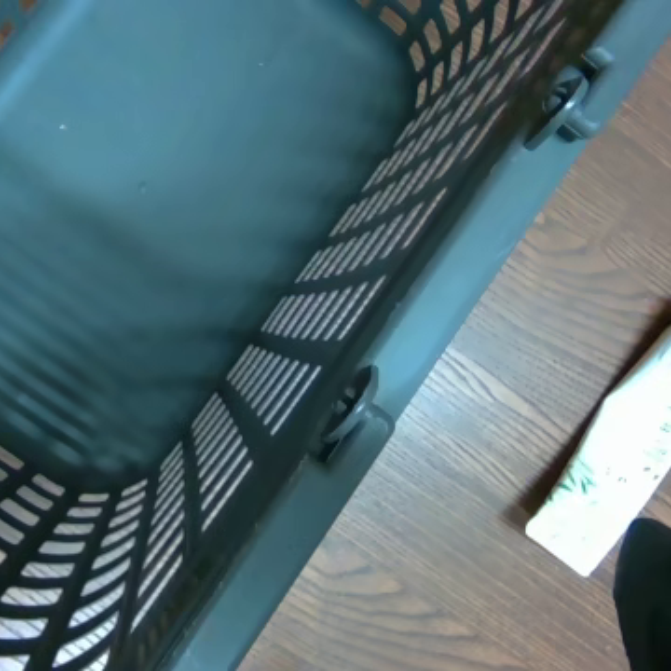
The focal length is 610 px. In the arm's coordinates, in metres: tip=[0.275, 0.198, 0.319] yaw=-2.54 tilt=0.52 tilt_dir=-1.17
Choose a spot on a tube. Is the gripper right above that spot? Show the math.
Tube: at (642, 438)
Spot straight below the gripper: (252, 461)
Gap right in the image ≈ 0.287 m
Gap up in the image ≈ -0.019 m, after correcting for the viewing angle (in raw pixels, the point is above the landing spot)
Image right, in the arm's axes = (cos(yaw), sin(yaw)) = (cos(-2.54), sin(-2.54)) = (-0.824, -0.566)
Image up, in the arm's axes = (-sin(yaw), cos(yaw)) = (0.566, -0.824)
Move = gap right × image right + gap up × image up = 0.287 × (-0.824, -0.566) + (-0.019) × (0.566, -0.824) = (-0.247, -0.147) m
New position = tip + move = (0.275, 0.198) + (-0.247, -0.147) = (0.028, 0.051) m
Length of the move = √((-0.247)² + (-0.147)²) = 0.287 m
Lined up (within 0.02 m)? 0.287 ≥ 0.02, so no
